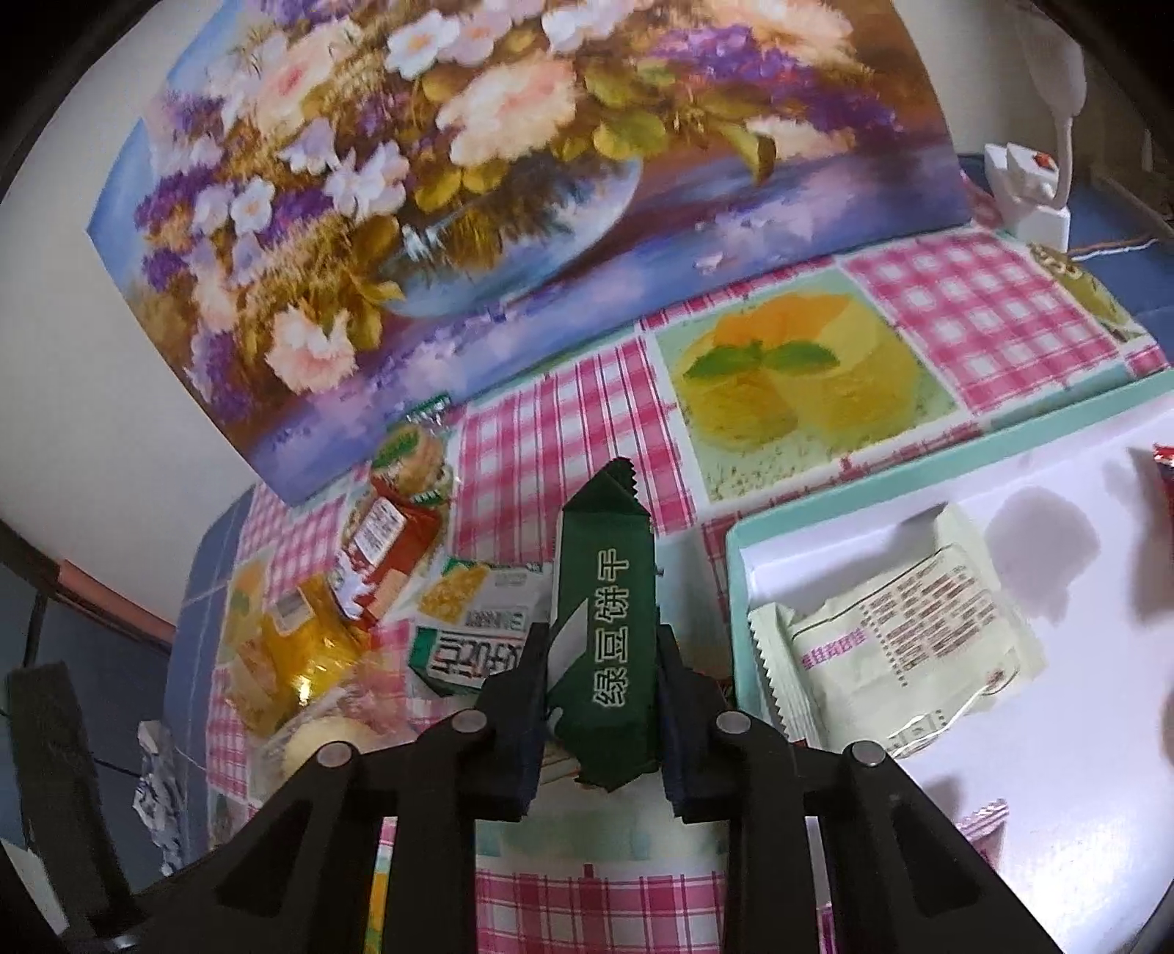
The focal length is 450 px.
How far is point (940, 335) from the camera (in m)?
0.15
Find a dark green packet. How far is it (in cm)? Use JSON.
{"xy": [601, 667], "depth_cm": 9.8}
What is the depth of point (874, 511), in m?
0.12
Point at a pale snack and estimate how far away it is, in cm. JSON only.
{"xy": [919, 647], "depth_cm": 9.5}
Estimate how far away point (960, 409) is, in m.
0.13
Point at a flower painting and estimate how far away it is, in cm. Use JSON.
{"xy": [360, 210], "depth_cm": 19.1}
